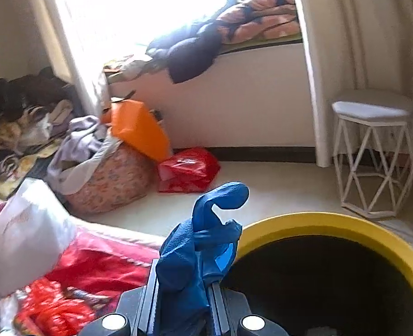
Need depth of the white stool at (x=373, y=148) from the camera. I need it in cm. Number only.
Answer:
115.8
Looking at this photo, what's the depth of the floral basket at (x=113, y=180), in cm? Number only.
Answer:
150.3
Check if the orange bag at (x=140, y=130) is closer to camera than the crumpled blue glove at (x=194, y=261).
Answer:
No
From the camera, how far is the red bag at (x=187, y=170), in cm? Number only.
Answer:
154.5
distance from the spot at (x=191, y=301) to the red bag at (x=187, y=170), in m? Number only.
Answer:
1.457
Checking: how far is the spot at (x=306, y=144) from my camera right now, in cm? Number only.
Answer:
144.6
